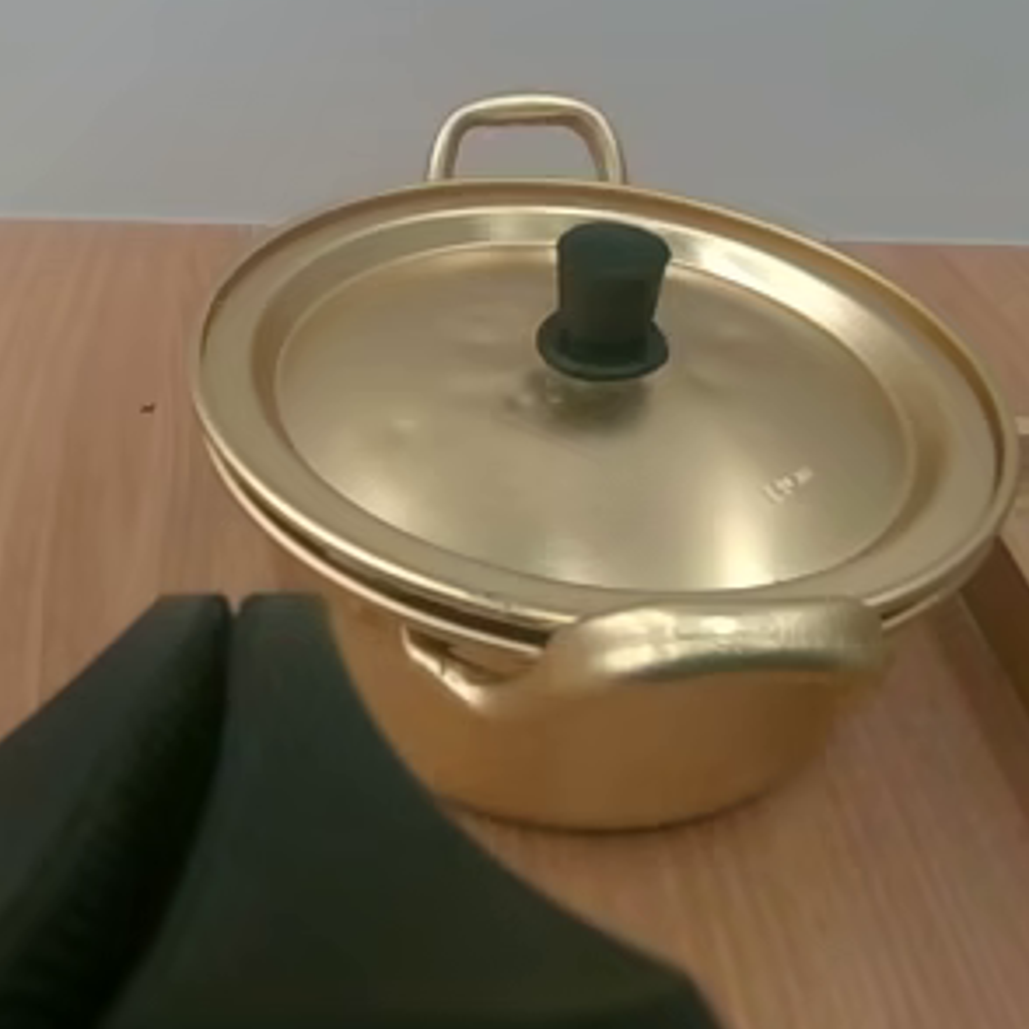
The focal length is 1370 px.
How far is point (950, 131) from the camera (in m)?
0.49
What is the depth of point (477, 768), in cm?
25.6
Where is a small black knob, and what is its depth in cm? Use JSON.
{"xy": [607, 306], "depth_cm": 26.9}
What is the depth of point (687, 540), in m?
0.24
